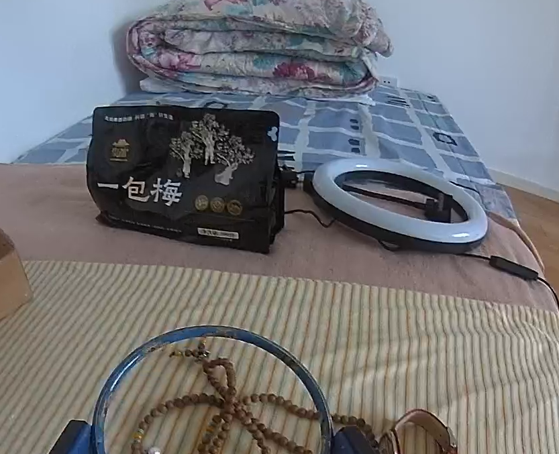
What is the depth value of the striped cloth at pixel (407,350)? Roughly is fine. Spell it out.
=> three hundred thirty-six millimetres
the depth at the surface at (194,183)? Roughly is fine. Spell it out.
=> four hundred fifty-two millimetres
What distance separates the striped cloth at pixel (407,350) from the surface at (502,355)? Roughly is fine. Spell it out.
=> one hundred three millimetres
Please determine how far apart the surface at (147,216) and the surface at (413,94) are. Roughly is fine. Spell it out.
=> one thousand two hundred sixty millimetres
From where this photo was taken, how far away is the surface at (147,216)? Roughly is fine. Spell it out.
=> four hundred seventy-four millimetres
how much farther is the surface at (350,64) compared to the surface at (502,355)
Roughly is fine. Spell it out.
=> seven hundred sixty-six millimetres
how far is it the surface at (178,102) to the surface at (402,29)
Roughly is fine. Spell it out.
=> nine hundred twenty-nine millimetres
Distance of the surface at (194,183) relative to the surface at (350,64)? Roughly is fine. Spell it out.
=> eight hundred thirty-two millimetres
